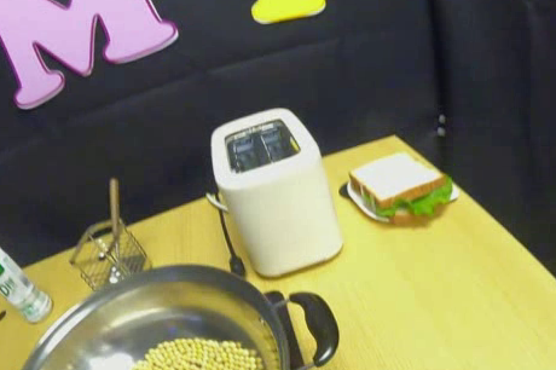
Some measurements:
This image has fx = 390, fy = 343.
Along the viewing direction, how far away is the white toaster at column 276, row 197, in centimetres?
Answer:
42.5 centimetres
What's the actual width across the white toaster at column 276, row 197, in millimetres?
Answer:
120 millimetres
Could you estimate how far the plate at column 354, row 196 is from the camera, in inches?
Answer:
23.0 inches
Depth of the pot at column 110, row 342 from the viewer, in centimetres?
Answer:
38.4 centimetres
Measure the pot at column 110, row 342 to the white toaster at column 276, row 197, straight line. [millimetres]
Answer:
260 millimetres
